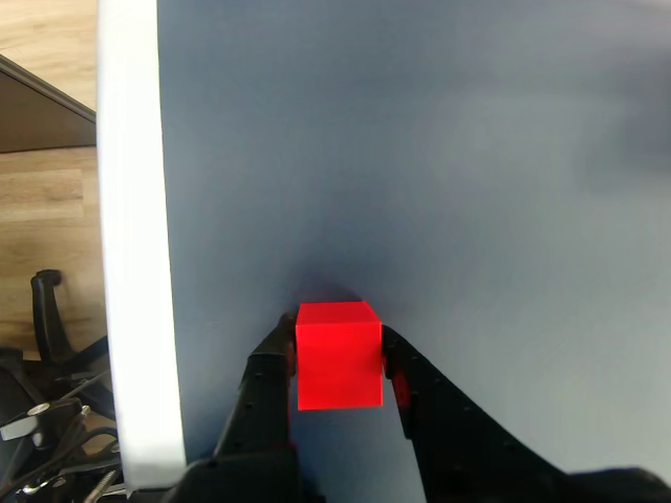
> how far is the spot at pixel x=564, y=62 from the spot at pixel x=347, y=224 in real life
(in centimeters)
Straight line: 19.0 cm.
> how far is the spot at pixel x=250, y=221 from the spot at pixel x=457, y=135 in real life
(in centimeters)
Straight line: 15.1 cm.
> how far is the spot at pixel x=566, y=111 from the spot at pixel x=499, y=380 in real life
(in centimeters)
Straight line: 19.1 cm.
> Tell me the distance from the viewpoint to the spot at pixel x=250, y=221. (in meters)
About 0.171 m from the camera.
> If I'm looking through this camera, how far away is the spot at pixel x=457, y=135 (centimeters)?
About 17.4 cm from the camera.
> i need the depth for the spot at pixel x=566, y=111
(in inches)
Depth: 6.9 in.
